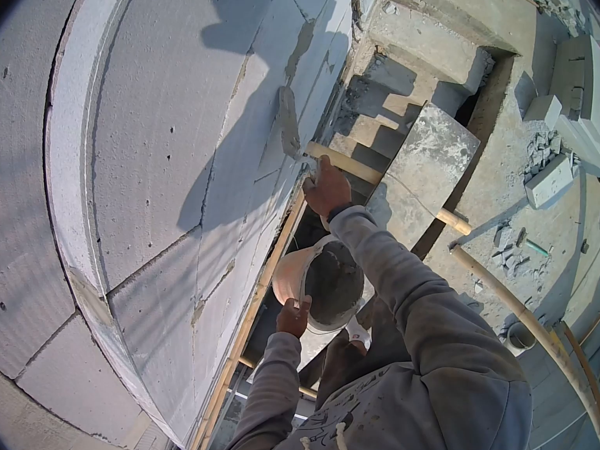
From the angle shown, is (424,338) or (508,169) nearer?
(424,338)

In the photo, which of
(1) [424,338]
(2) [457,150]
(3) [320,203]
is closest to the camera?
(1) [424,338]

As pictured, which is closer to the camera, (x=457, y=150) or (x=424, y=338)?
(x=424, y=338)

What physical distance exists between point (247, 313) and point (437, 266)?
106.7 centimetres

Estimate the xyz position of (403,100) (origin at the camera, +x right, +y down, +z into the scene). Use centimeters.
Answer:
(74.5, -92.0, 146.5)

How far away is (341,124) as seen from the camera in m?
1.881

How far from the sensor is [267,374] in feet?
1.265

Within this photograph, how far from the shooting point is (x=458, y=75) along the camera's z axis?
3.223 feet

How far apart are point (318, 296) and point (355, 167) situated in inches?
22.20

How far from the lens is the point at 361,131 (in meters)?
1.844

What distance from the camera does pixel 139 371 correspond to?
0.261 metres

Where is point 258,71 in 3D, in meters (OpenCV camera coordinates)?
(-0.061, -0.220, 0.290)

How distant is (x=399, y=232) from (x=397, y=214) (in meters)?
0.090

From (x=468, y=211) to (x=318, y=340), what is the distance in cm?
117.3

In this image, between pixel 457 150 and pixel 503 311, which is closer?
pixel 457 150

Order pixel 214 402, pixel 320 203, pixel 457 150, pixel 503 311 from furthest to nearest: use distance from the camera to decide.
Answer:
pixel 503 311
pixel 214 402
pixel 457 150
pixel 320 203

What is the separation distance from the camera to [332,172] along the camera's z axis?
427 millimetres

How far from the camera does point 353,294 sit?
738 mm

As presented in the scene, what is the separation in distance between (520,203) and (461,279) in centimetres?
58.5

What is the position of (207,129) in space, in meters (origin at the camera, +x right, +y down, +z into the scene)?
(-0.108, -0.111, 0.250)

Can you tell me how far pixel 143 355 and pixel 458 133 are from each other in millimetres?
1207

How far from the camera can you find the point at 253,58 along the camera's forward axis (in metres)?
0.254

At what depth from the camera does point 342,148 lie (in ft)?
6.998
